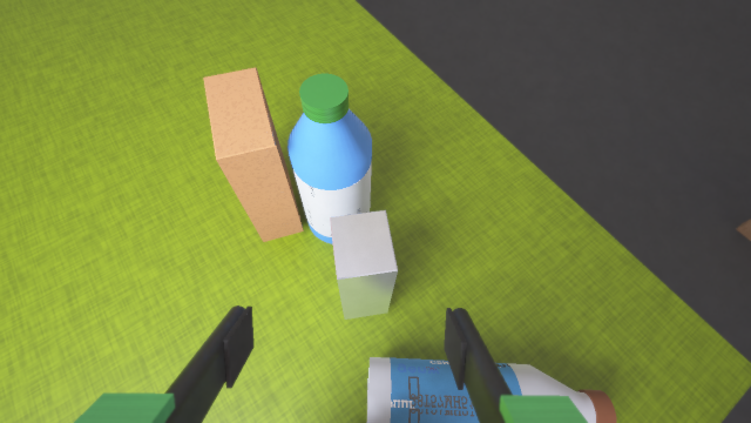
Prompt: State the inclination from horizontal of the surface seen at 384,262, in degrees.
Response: 0

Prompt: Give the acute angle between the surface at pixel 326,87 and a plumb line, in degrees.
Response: 90

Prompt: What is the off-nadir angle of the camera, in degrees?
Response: 28

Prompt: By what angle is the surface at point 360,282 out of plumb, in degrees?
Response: 0

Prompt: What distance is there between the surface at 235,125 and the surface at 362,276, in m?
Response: 0.135

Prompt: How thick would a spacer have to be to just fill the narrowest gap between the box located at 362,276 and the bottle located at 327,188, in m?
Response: 0.028

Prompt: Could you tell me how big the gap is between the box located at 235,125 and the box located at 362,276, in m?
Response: 0.055

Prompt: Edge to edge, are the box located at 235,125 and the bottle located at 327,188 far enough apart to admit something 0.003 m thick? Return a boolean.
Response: True

